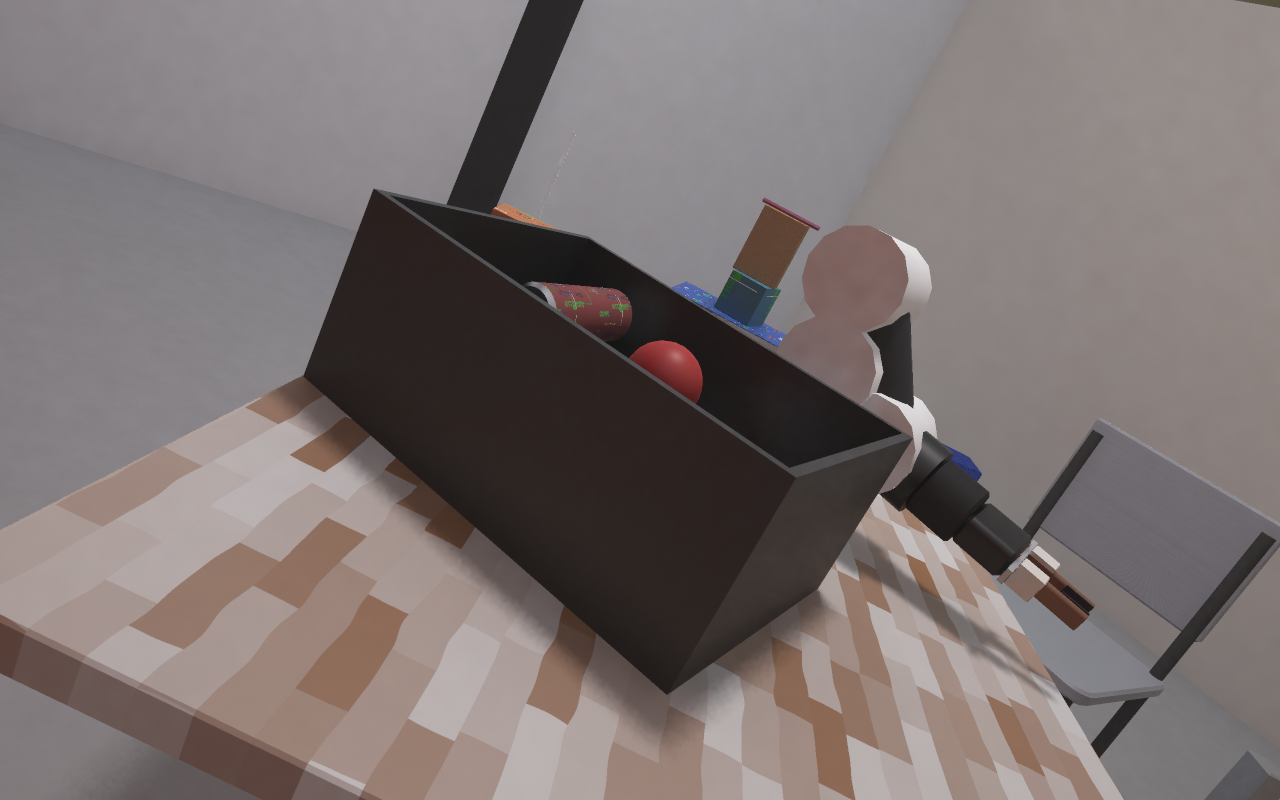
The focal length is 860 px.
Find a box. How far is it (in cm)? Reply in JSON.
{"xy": [746, 299], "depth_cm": 110.8}
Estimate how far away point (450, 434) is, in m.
0.640
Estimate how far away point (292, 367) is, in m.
2.290
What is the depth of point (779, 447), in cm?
81.9
